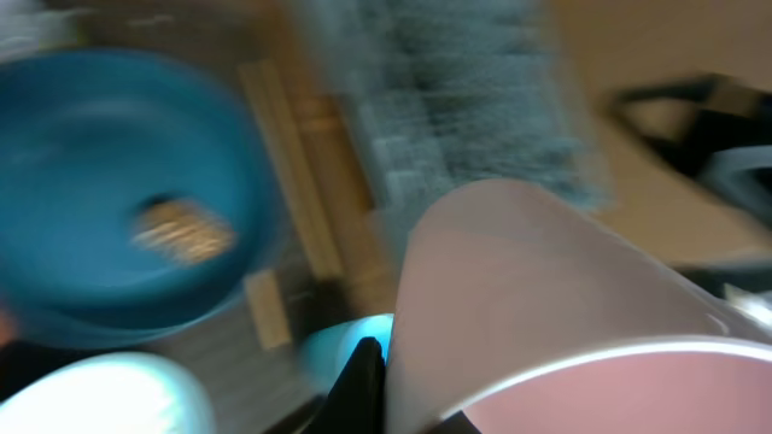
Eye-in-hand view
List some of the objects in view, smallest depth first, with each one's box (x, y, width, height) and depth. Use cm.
- blue bowl: [0, 49, 279, 298], 29.2 cm
- light blue cup: [302, 313, 91, 80], 33.1 cm
- wooden stick: [245, 269, 47, 81], 36.2 cm
- wooden stick: [239, 60, 105, 220], 41.7 cm

